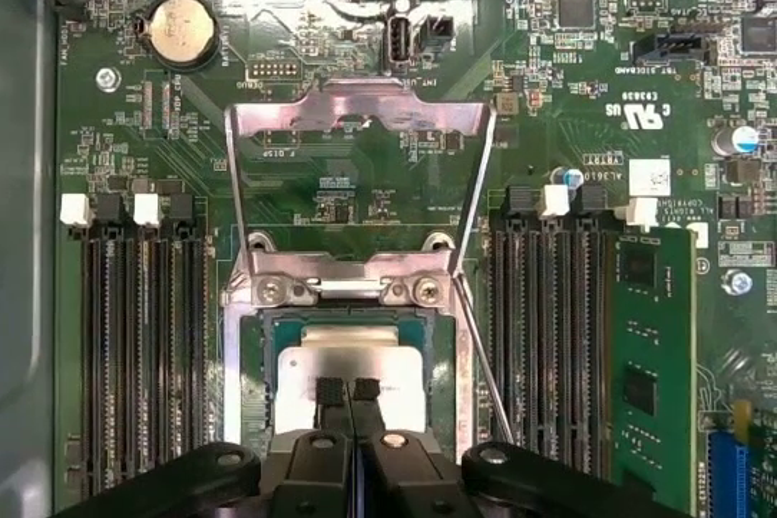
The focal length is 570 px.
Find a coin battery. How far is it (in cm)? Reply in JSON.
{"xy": [179, 29], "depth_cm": 17.0}
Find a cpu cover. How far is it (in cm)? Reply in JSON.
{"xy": [360, 105], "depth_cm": 12.5}
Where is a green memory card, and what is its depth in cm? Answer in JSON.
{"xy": [655, 360], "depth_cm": 15.0}
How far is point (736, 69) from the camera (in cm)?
17.7
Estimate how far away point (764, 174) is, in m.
0.176
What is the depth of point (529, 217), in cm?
17.0
